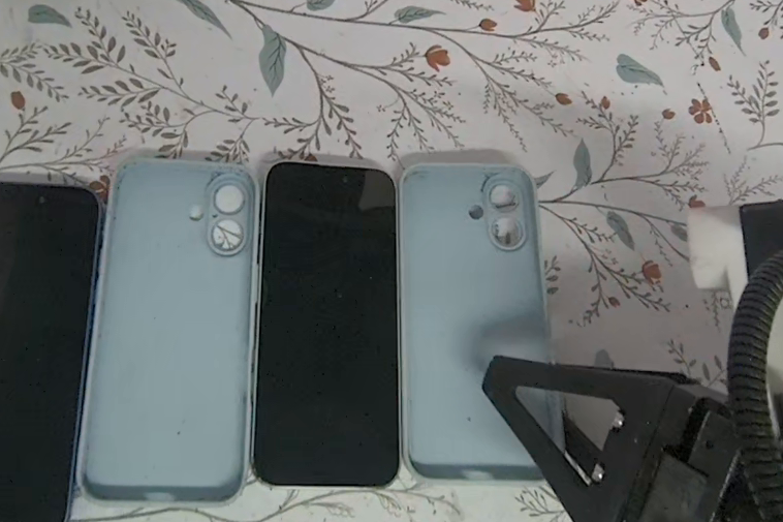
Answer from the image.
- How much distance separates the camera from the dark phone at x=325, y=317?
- About 34.0 cm from the camera.
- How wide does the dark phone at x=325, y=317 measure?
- Approximately 7.0 cm.
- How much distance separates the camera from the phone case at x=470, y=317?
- It's 35.9 cm away.
